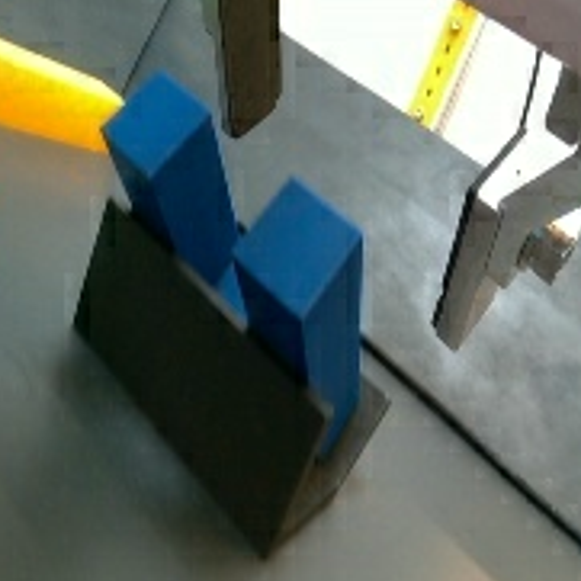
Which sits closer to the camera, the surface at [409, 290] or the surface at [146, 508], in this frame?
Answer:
Of the surface at [409, 290] and the surface at [146, 508], the shallower in depth is the surface at [146, 508].
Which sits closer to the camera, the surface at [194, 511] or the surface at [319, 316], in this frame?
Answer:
Of the surface at [194, 511] and the surface at [319, 316], the shallower in depth is the surface at [319, 316].
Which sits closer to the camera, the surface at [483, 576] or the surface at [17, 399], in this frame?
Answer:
Of the surface at [483, 576] and the surface at [17, 399], the shallower in depth is the surface at [17, 399].
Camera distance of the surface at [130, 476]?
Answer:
The camera is separated from the surface at [130, 476] by 7.0 inches.
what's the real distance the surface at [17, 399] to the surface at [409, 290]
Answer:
The real-world distance between the surface at [17, 399] and the surface at [409, 290] is approximately 12.4 inches.
